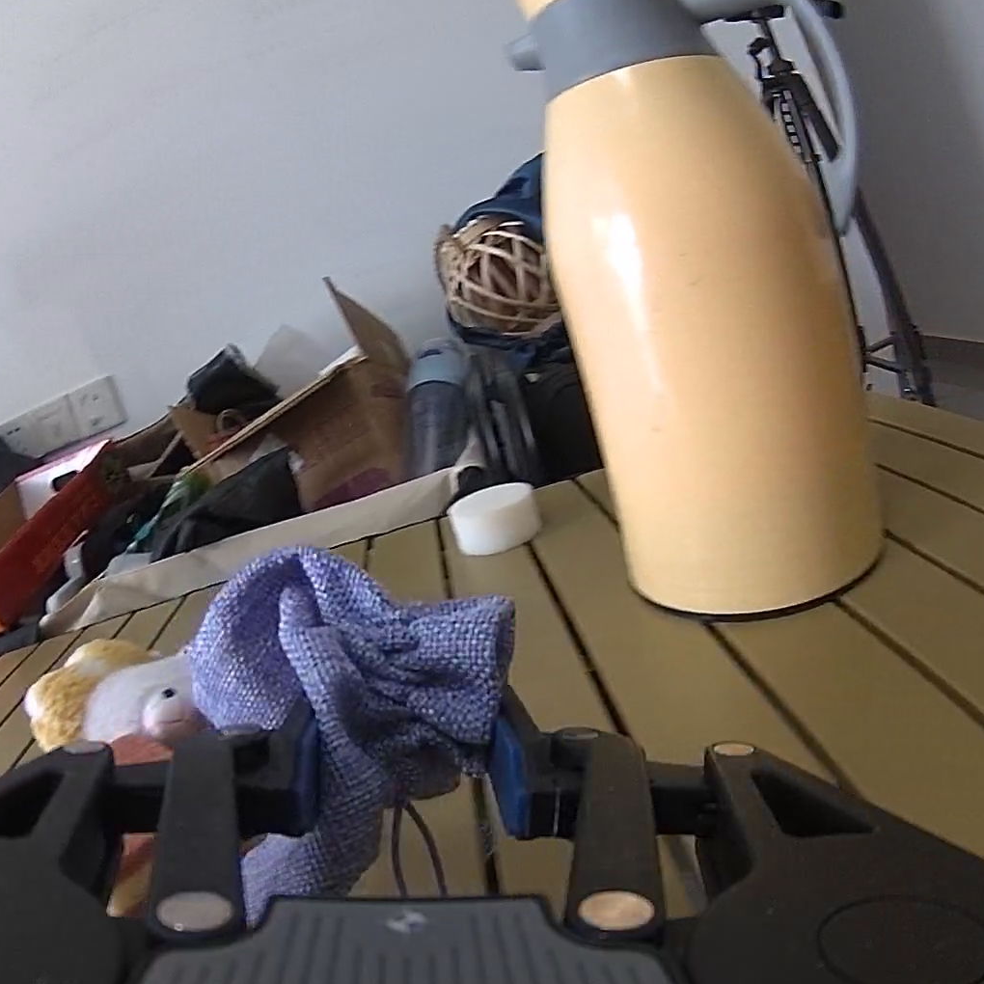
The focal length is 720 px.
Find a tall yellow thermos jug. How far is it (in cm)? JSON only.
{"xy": [707, 339], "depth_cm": 27.0}
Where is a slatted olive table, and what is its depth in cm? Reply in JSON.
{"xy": [890, 705], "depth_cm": 21.6}
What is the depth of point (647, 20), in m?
0.24
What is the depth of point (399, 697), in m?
0.13
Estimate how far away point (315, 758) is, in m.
0.11
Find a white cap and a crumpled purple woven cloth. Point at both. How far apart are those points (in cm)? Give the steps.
White cap: at (495, 517), depth ~ 49.1 cm
Crumpled purple woven cloth: at (369, 676), depth ~ 12.9 cm
Gap across the image ~ 7.4 cm
Depth gap = 49.1 - 12.9 = 36.2 cm
Straight-line distance = sqrt(gap across the image**2 + depth gap**2) = sqrt(7.4**2 + 36.2**2) = 36.9 cm
